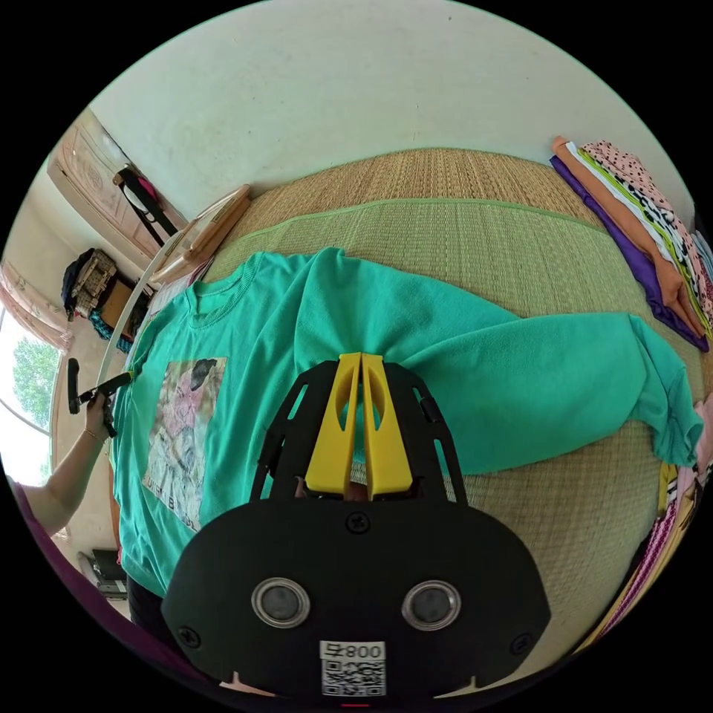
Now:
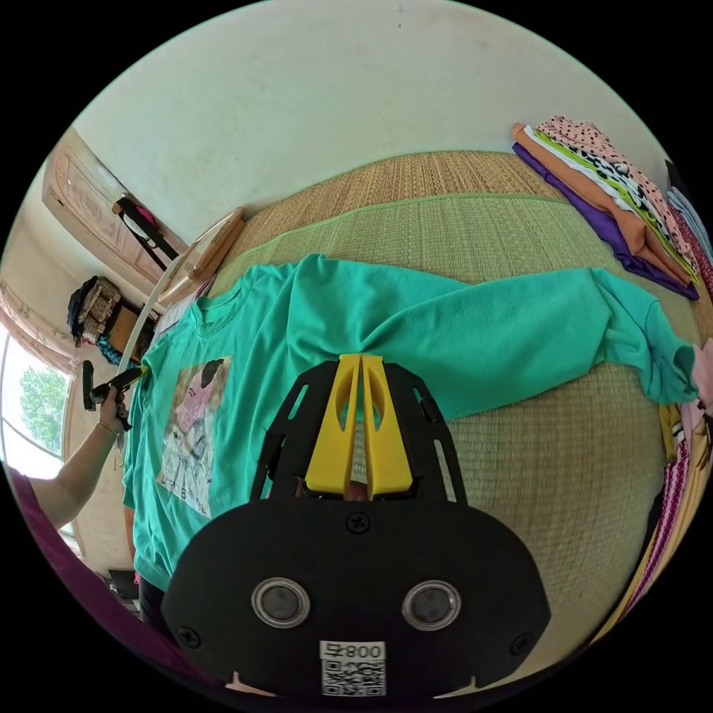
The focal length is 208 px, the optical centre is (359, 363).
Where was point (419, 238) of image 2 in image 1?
[457, 246]
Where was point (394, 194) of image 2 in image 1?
[425, 189]
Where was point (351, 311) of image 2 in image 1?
[377, 329]
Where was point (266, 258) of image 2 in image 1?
[272, 244]
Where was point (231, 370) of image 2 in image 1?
[225, 375]
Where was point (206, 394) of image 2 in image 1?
[196, 399]
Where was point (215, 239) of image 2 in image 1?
[216, 217]
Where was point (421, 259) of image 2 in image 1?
[460, 273]
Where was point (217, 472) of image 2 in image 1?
[208, 493]
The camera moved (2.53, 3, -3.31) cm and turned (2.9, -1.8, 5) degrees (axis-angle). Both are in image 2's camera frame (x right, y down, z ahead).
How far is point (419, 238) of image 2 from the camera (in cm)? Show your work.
In image 1: (457, 246)
Lens distortion: too large to triangulate
Depth: about 22.2 cm
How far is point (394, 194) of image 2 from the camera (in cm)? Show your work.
In image 1: (425, 189)
Lens distortion: too large to triangulate
Depth: about 28.1 cm
